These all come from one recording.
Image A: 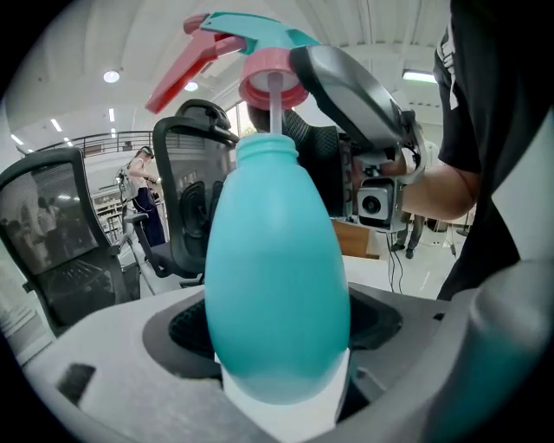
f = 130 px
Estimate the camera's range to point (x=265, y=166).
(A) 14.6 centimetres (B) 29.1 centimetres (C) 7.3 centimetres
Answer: C
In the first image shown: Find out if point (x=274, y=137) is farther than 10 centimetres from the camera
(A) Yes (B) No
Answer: B
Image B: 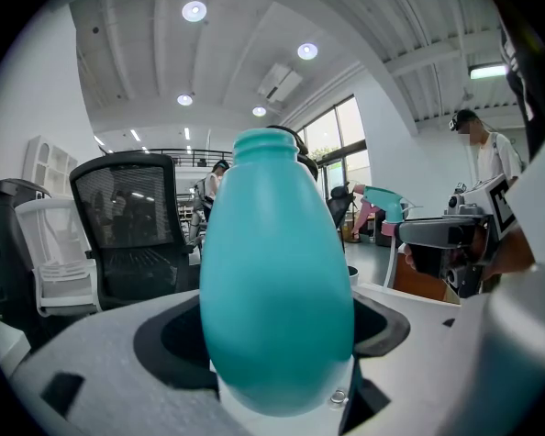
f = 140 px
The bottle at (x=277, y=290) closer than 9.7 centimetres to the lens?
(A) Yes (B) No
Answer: A
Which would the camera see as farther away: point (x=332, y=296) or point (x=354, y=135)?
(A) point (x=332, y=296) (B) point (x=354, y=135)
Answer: B
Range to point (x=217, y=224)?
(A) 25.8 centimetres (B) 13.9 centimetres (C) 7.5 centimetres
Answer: C
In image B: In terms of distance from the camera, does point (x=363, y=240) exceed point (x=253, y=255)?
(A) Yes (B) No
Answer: A
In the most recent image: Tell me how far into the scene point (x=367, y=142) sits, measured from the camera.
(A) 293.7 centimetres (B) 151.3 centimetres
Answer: A
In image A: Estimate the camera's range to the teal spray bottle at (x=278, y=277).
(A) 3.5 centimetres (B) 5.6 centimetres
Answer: B
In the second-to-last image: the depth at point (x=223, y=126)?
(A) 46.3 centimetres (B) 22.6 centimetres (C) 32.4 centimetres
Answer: A
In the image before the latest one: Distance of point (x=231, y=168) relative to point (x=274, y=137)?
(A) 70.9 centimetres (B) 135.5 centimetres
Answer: A
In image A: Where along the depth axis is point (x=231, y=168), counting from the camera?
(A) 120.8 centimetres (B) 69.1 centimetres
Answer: B
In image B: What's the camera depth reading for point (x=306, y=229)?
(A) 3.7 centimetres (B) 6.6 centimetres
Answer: B
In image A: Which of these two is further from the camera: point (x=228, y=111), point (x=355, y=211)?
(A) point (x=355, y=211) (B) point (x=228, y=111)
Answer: B
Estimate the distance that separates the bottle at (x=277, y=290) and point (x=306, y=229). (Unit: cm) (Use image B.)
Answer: 3.2 centimetres.
